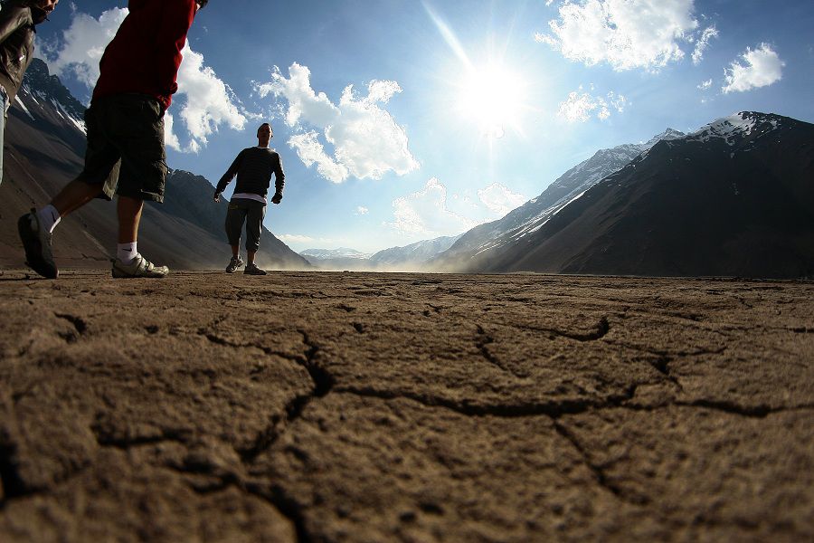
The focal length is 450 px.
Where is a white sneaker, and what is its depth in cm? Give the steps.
Location: (138, 268)
Edge pixels: (113, 267), (168, 270)
Size in pixels = √((168 - 113)² + (270 - 267)²) = 55 px
Real size ≈ 26.0 cm
Depth = focal length × real size / size in pixels = 450 × 26.0 / 55 = 212.7 cm
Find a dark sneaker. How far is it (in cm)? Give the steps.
Location: (37, 245)
Edge pixels: (25, 214), (49, 278)
Size in pixels = √((49 - 25)² + (278 - 214)²) = 68 px
Real size ≈ 26.9 cm
Depth = focal length × real size / size in pixels = 450 × 26.9 / 68 = 178.0 cm
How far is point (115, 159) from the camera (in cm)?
197.7
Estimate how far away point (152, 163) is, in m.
1.95
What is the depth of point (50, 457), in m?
0.82
